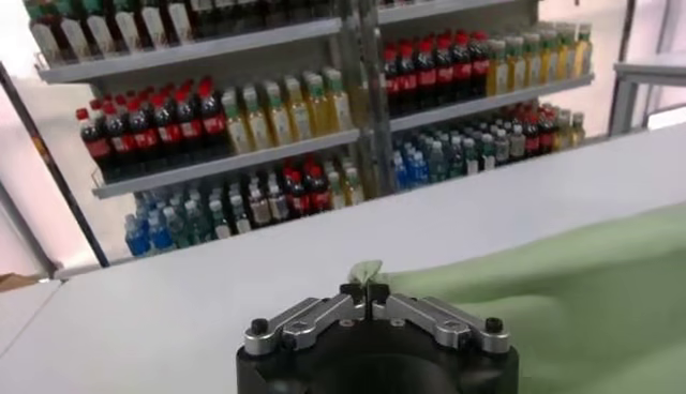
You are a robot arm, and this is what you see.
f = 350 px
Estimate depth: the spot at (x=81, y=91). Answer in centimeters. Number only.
142.0
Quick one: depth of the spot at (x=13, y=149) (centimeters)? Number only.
154.1
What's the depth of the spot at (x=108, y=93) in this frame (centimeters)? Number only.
131.5
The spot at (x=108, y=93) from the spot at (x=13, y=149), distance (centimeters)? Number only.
63.7
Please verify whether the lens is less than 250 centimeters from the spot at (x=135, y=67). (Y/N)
Y
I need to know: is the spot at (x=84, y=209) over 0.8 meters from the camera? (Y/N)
Y
